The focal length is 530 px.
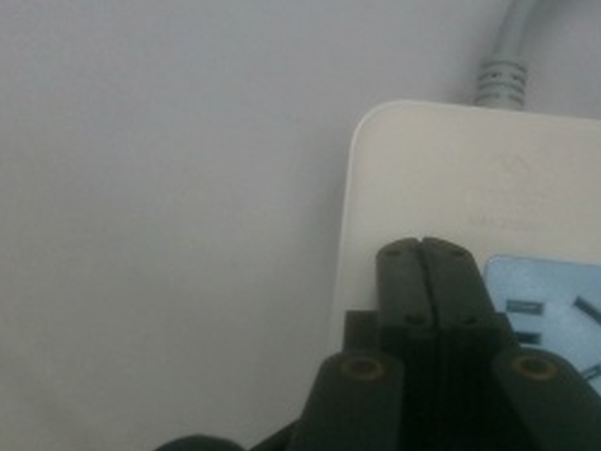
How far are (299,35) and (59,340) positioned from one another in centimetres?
10.6

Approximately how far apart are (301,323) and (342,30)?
84mm

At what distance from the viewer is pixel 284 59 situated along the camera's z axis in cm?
15.3

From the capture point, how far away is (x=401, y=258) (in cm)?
9.2

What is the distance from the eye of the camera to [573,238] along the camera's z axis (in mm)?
109

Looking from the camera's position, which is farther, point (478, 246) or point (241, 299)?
point (241, 299)

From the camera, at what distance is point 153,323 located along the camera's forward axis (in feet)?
0.478

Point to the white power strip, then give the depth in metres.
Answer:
[502, 250], 0.111 metres

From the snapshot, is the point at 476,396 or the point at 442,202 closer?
the point at 476,396

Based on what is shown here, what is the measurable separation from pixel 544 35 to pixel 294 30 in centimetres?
7.2

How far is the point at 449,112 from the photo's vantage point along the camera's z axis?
0.384ft

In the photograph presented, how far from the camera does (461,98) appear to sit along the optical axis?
0.147 m

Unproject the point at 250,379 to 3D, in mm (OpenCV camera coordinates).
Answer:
(-13, 41, 141)

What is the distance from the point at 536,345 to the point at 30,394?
12.8 centimetres

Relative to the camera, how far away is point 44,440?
0.144 meters

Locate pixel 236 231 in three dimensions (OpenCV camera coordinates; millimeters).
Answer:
(-17, 2, 147)

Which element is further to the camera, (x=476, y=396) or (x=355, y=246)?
(x=355, y=246)

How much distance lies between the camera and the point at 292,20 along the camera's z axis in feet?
0.508
